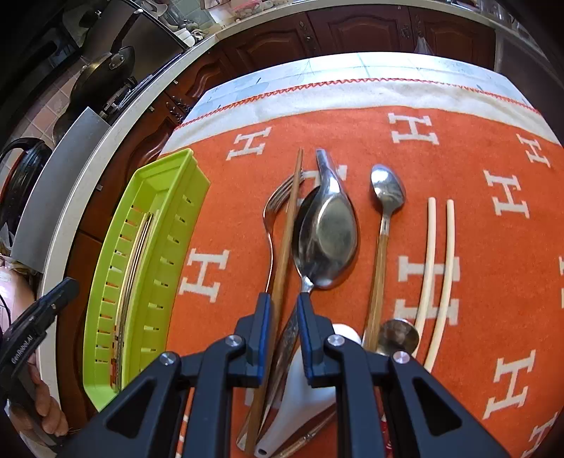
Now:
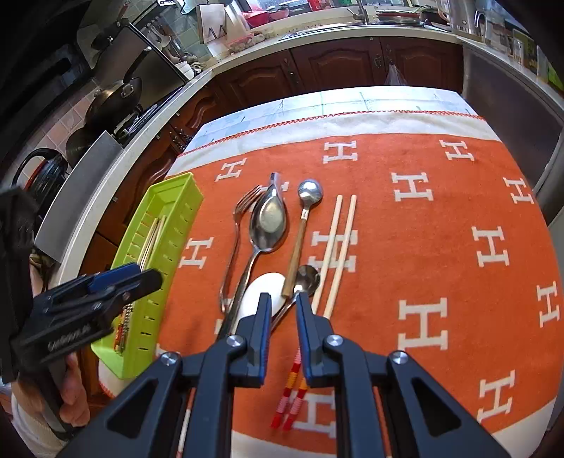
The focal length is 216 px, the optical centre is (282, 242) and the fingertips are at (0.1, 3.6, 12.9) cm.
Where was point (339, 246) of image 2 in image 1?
[438, 282]
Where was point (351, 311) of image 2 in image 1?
[448, 377]
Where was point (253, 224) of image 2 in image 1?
[304, 238]
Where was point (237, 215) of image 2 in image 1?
[269, 217]
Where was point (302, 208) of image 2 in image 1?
[380, 216]
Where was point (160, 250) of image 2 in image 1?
[150, 265]
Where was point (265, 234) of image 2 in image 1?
[325, 257]
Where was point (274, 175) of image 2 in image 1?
[322, 153]
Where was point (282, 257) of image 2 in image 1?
[352, 298]
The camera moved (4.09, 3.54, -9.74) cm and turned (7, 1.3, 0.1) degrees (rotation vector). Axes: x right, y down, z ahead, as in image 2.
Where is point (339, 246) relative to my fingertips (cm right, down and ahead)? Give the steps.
Match in image 1: (438, 282)
Lens distortion: too large to triangulate
Estimated depth ≈ 20.4 cm
Right of the camera = (x - centre x) · depth / focal length = (339 - 282) · 20.4 / 216 = 5.4 cm
Down from the camera = (y - centre y) · depth / focal length = (246 - 242) · 20.4 / 216 = 0.4 cm
Offset = (right, down, depth) - fingertips = (5.4, 0.4, 20.4) - (0.1, 3.6, 12.9) = (5.3, -3.2, 7.5) cm
Between the fingers? no
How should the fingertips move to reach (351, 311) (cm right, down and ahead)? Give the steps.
Match in image 1: (448, 377)
Lens distortion: too large to triangulate
Estimated depth ≈ 17.1 cm
Right of the camera ≈ 5.8 cm
Down from the camera ≈ 5.8 cm
Offset = (right, down, depth) - fingertips = (5.8, 5.8, 17.1) - (0.1, 3.6, 12.9) = (5.7, 2.2, 4.2) cm
Between the fingers? no
